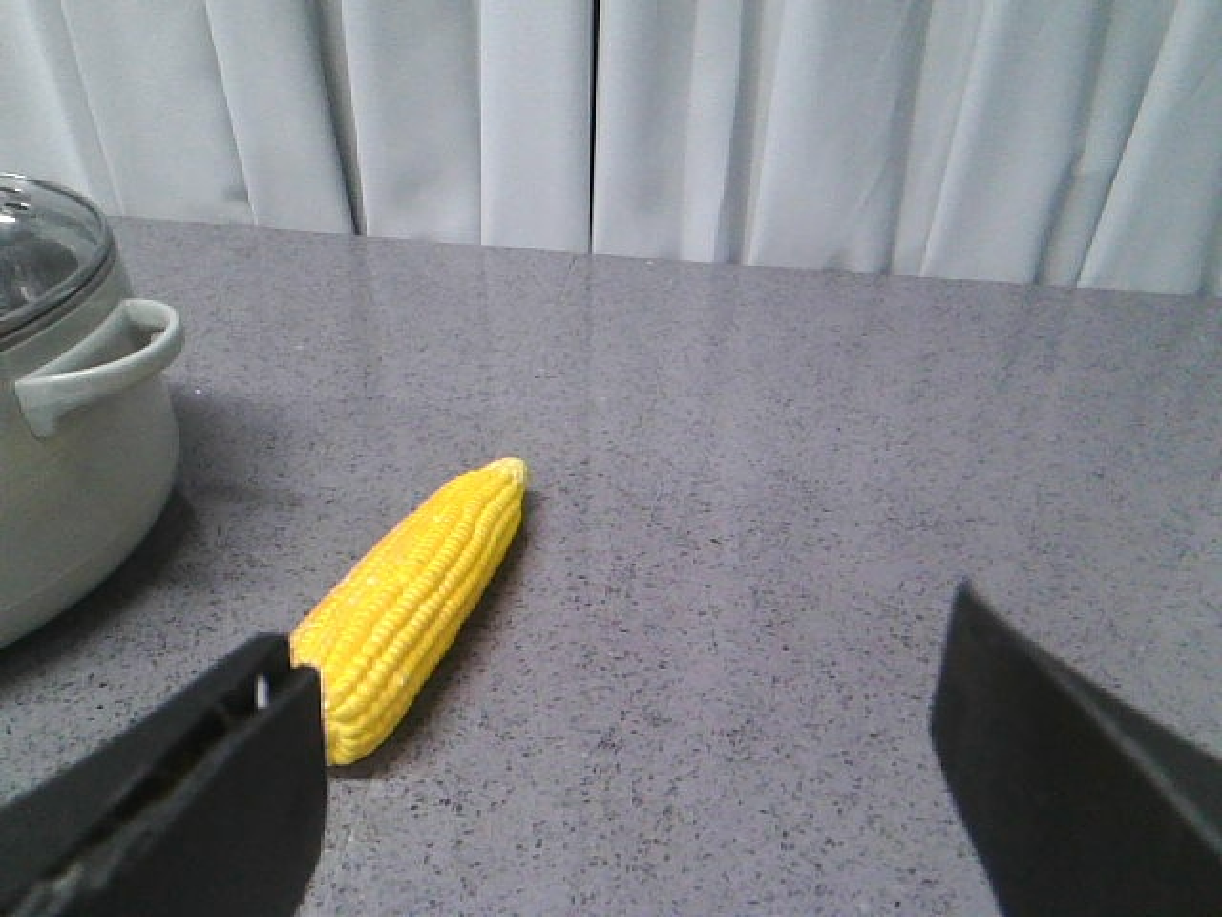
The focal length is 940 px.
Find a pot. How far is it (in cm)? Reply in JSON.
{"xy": [86, 415], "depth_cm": 37.1}
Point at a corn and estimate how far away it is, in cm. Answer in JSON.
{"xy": [375, 639], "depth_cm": 34.6}
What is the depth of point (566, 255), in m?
0.775
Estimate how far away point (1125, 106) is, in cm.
67.0
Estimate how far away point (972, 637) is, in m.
0.106
